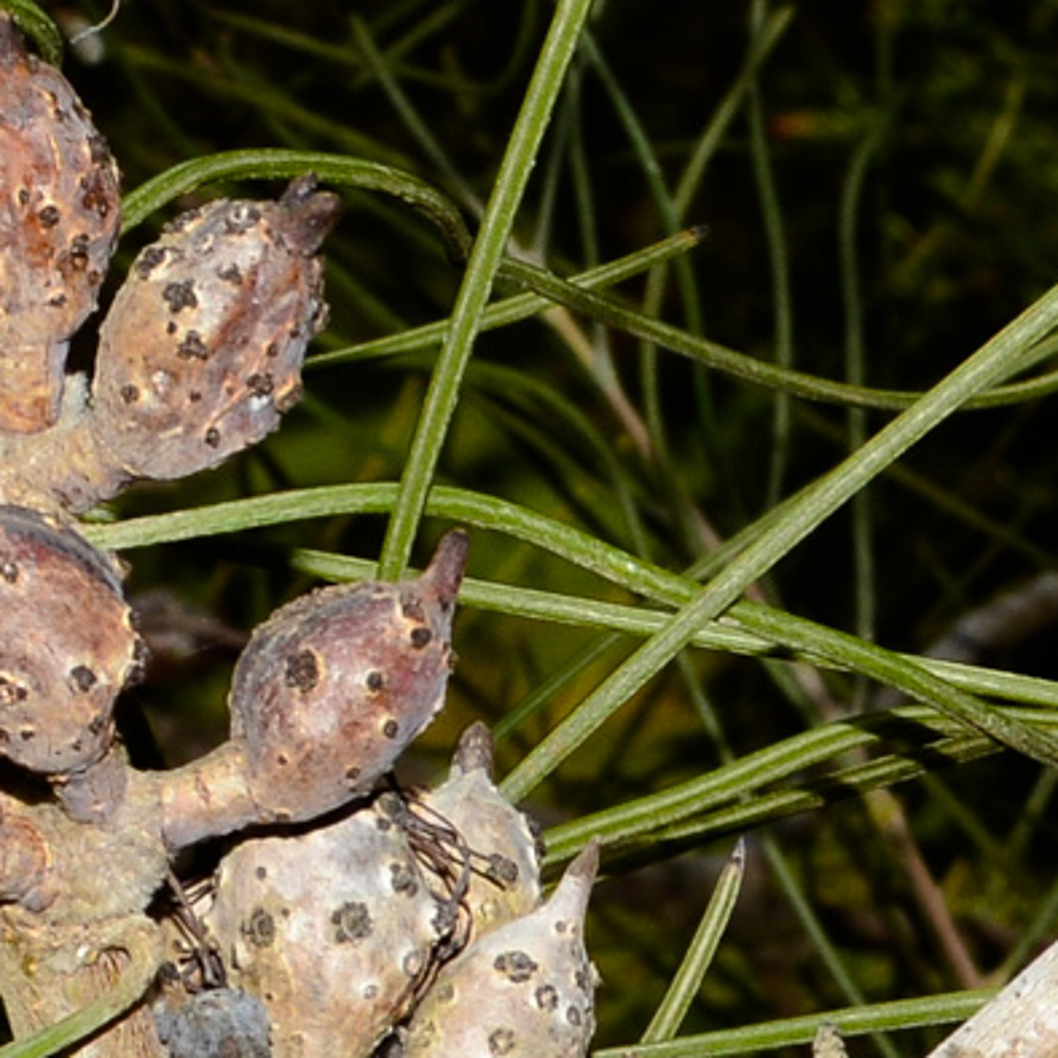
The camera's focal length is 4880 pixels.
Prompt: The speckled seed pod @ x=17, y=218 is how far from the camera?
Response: Maybe 22.4 centimeters.

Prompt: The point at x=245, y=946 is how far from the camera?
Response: Maybe 23.3 centimeters.

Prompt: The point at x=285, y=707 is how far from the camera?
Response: Maybe 22.7 centimeters.

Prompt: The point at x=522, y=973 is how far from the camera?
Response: Maybe 23.8 centimeters.

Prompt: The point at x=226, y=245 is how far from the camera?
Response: Maybe 22.8 centimeters.

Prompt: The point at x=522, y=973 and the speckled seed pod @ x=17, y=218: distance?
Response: Just about 4.4 centimeters.

